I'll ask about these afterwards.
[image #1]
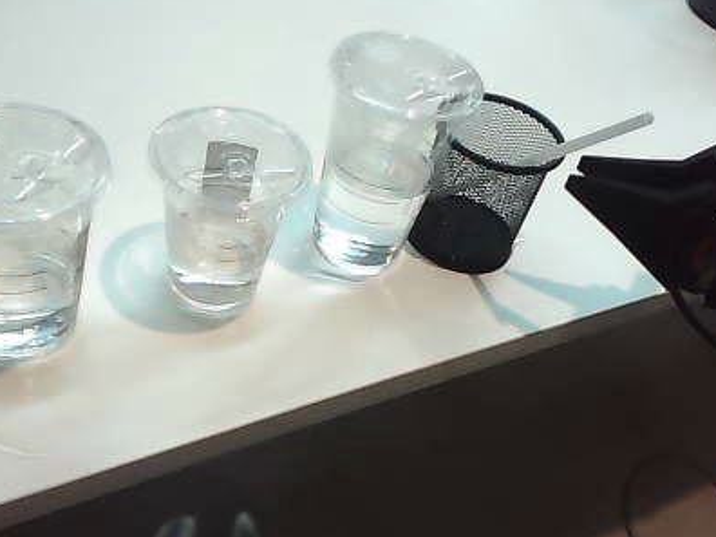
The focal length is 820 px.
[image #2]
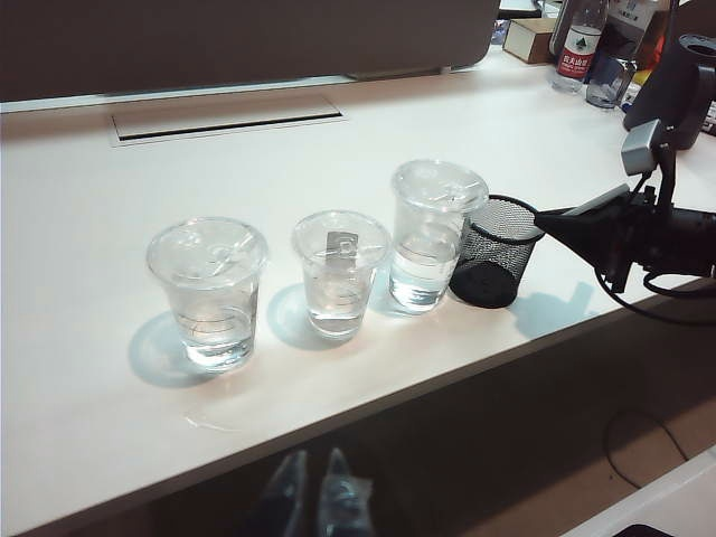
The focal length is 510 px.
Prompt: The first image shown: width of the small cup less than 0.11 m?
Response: Yes

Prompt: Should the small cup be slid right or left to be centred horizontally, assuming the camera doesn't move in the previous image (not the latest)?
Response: right

